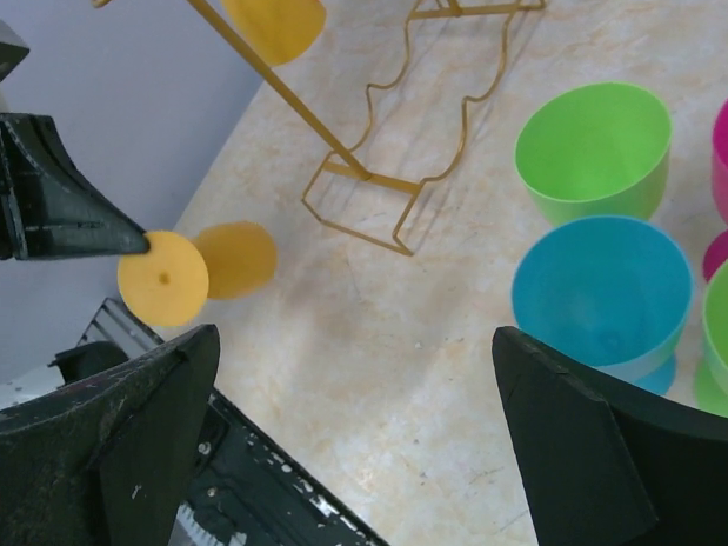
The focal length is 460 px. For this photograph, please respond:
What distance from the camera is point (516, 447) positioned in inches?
5.07

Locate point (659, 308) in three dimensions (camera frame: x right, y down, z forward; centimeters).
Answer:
(16.7, 2.0, 25.7)

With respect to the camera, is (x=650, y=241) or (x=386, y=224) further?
(x=386, y=224)

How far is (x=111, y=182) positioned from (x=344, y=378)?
525mm

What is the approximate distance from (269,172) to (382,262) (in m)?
0.276

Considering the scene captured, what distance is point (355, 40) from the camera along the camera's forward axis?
70.6 centimetres

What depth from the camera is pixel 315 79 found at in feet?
2.367

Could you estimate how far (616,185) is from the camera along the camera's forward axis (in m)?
0.329

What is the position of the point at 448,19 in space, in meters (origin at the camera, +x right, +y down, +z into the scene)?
(0.114, -0.342, 0.615)

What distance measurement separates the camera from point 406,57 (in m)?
0.627

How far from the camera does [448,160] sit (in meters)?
0.520

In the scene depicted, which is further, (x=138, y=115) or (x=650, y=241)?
(x=138, y=115)

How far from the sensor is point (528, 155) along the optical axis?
292 millimetres

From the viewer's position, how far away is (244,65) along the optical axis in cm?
82.8

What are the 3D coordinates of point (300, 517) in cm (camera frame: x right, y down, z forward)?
(-6.1, 23.6, 44.3)

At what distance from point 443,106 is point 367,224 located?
6.75 inches

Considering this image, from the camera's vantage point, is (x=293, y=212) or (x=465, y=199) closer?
(x=465, y=199)

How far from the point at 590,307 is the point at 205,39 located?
753mm

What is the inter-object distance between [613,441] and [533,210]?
0.393 m

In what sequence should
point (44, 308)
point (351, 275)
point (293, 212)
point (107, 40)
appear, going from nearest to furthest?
point (351, 275)
point (293, 212)
point (107, 40)
point (44, 308)

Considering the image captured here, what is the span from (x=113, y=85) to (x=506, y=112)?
1.898 feet

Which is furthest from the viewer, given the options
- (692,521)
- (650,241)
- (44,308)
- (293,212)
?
(44,308)

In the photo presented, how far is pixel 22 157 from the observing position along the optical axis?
0.308 metres
